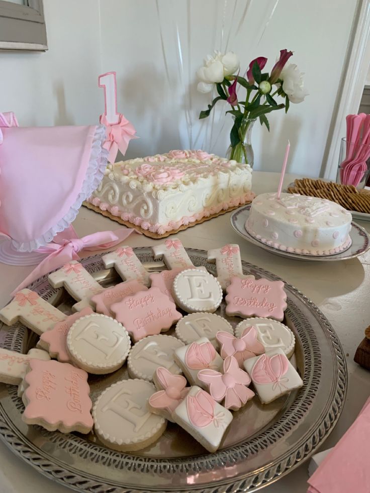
Depth to the small round white cake seen at (300, 223), please. [mm] Tell me briefly. -> Its depth is about 857 mm.
Does the white scalloped cookie seen at (127, 416) surpass 150 mm in width? Return a boolean. -> false
What's the grasp width for the number 1 cake topper in mm? Tell me briefly. -> About 51 mm, judging by the image.
Find the true width of the pink plaque cookie seen at (57, 397). [mm] Tell me briefly. -> I'd put it at 84 mm.
Need depth of the number 1 cake topper from the camera. [mm] Tell me briefly. -> Roughly 1046 mm.
Before I go further, how long is the number 1 cake topper in mm? Tell me briefly. -> Roughly 168 mm at its longest.
If I drew a straight line from the white scalloped cookie seen at (127, 416) to the number 1 cake topper seen at (114, 119), how long would it be in mm? Tell me briefly. -> Just about 623 mm.
